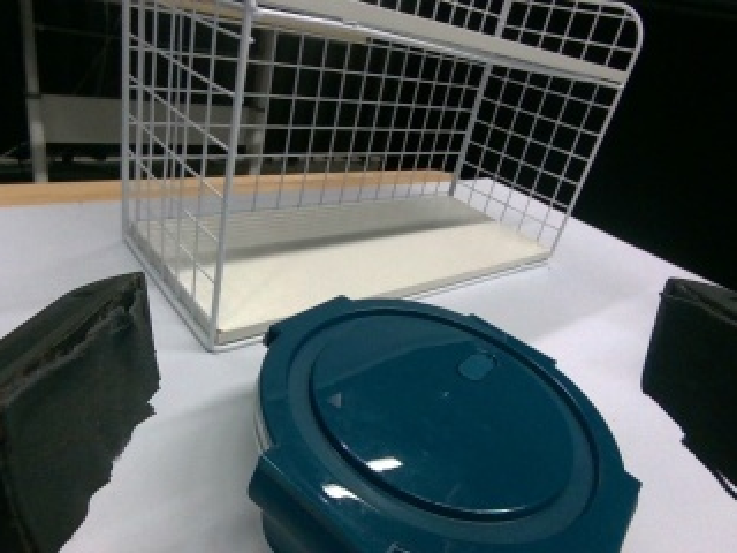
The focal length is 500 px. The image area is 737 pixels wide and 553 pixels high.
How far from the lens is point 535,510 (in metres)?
0.163

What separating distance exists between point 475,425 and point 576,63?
13.59 inches

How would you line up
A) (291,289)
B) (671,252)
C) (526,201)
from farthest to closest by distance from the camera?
(671,252), (526,201), (291,289)

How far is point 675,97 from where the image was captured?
783 mm

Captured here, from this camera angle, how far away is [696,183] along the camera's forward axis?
0.782 m

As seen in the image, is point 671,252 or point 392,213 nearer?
point 392,213

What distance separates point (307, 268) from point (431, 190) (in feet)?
1.133

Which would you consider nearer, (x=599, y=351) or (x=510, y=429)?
(x=510, y=429)

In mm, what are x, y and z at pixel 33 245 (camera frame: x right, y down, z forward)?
(-239, -22, 345)

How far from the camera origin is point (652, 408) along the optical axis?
1.142 ft

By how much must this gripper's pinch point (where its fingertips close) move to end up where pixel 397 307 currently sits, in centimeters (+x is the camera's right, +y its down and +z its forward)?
(0.8, 0.9, 13.7)

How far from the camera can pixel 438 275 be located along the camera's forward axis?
43.0cm

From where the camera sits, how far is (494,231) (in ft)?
1.819

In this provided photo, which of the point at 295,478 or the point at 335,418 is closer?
the point at 295,478

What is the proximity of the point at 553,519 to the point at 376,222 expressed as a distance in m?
0.368

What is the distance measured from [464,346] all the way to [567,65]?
0.291 metres

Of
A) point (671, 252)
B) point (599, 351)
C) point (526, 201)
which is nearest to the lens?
point (599, 351)

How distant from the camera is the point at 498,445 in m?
0.182

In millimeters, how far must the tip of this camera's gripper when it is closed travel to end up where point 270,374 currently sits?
88

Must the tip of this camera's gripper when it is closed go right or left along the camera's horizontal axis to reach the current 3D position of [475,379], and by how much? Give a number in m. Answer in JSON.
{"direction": "right", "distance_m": 0.039}

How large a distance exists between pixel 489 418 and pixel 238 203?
1.193 feet

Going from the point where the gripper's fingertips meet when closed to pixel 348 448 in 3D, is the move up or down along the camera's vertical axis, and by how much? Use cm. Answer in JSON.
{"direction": "down", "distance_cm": 5.0}

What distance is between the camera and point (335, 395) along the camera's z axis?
0.605 feet

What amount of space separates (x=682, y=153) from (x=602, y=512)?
2.595 feet

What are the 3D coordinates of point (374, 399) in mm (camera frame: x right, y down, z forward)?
(2, 46, 187)

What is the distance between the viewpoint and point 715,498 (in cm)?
28.3

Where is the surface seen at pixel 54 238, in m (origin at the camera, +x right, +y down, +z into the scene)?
(-0.233, -0.028, 0.359)
